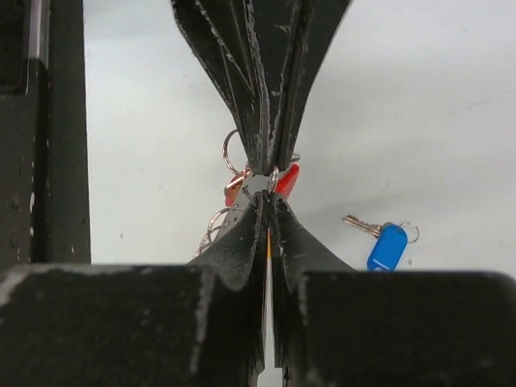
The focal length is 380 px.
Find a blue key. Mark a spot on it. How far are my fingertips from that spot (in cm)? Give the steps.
Where the fingertips would meet: pixel (269, 201), depth ≈ 14.9 cm
Blue key: pixel (387, 253), depth ≈ 30.3 cm
Forward = object depth − fingertip depth = 30.3 − 14.9 = 15.4 cm
Right of the fingertips ≈ 9.3 cm
Down from the fingertips ≈ 5.9 cm
Straight-line distance = √(forward² + right² + down²) = √(15.4² + 9.3² + 5.9²) = 18.9 cm
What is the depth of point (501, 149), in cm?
36.5
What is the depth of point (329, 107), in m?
0.370
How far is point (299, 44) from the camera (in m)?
0.128
